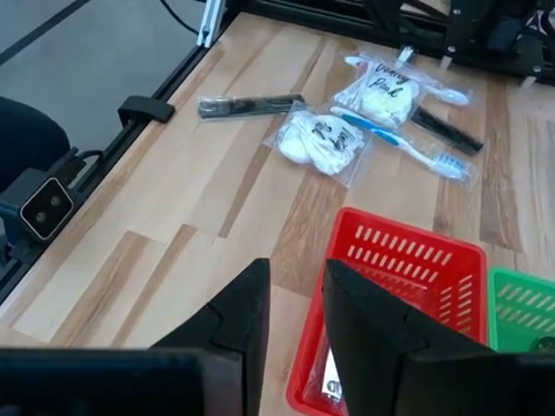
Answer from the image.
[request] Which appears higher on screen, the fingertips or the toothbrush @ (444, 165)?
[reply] The toothbrush @ (444, 165)
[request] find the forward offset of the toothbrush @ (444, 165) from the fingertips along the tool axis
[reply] 29.5 centimeters
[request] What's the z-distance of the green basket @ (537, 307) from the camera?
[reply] 27.6 centimeters
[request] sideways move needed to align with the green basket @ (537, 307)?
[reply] Right by 19.5 centimeters
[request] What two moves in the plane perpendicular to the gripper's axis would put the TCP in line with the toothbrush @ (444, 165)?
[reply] Right by 18.6 centimeters, down by 4.2 centimeters
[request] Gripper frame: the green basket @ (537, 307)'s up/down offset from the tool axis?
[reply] Down by 11.0 centimeters
